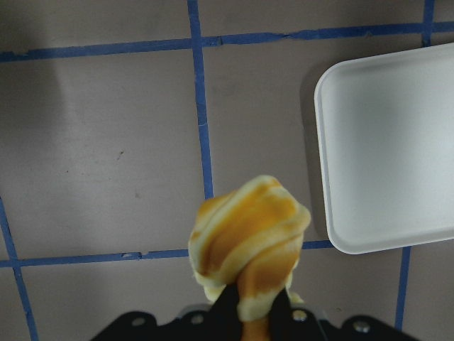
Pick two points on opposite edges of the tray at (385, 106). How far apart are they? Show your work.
Real size ≈ 22.4 cm
Opposite edges: (382, 55), (401, 246)
Size in the image = √((401 − 382)² + (246 − 55)²) = 192 px
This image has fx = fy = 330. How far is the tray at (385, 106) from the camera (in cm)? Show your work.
Distance from the camera = focal length × real size ÷ size in the image = 330 × 22.4 ÷ 192 = 38.5 cm
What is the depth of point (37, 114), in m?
0.356
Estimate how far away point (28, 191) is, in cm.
38.0
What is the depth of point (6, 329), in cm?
43.4
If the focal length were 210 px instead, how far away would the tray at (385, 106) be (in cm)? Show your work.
Distance from the camera = focal length × real size ÷ size in the image = 210 × 22.4 ÷ 192 = 24.5 cm
